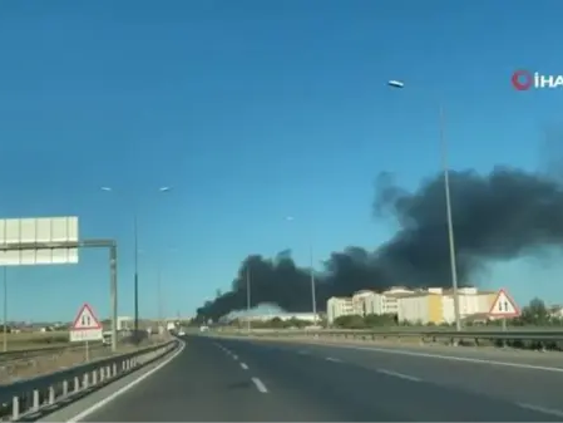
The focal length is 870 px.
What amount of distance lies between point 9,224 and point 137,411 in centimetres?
2479

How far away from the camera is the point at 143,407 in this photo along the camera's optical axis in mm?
18380

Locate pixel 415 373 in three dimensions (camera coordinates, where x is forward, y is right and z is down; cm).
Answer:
(2683, 412, 496)

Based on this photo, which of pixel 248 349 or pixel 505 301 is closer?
pixel 505 301

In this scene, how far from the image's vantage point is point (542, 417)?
45.6 ft

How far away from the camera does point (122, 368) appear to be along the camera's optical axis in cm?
3288

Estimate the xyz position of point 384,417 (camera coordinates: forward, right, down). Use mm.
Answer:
(14795, 1740, 3480)

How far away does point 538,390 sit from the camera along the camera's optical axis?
18864mm

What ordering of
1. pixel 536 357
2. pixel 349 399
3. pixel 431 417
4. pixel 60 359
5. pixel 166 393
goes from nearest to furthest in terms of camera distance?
pixel 431 417, pixel 349 399, pixel 166 393, pixel 536 357, pixel 60 359

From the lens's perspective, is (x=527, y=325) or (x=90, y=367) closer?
(x=90, y=367)

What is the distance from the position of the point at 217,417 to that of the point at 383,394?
5.05 m

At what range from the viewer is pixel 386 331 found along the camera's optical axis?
6734 cm

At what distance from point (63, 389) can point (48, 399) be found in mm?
2242

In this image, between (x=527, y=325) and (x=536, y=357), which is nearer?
(x=536, y=357)

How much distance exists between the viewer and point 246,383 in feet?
82.9

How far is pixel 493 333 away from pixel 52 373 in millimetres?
26813

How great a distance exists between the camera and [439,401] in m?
17.4

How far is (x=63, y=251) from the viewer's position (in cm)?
4115

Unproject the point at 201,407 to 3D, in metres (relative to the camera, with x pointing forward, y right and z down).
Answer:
(18.03, -1.66, 4.04)

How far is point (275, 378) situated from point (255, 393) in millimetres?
5736

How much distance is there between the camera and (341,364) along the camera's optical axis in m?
33.9

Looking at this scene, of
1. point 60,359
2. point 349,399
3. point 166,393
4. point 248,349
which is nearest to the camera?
point 349,399

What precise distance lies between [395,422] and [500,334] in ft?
90.8
